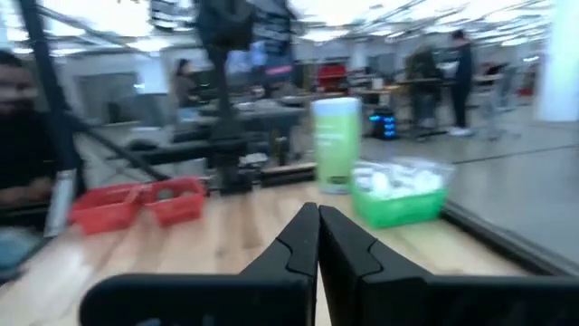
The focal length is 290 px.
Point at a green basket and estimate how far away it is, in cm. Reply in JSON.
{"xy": [386, 213], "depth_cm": 50.9}
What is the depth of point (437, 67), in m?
3.89
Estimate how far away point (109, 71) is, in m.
3.88
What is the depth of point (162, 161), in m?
1.08
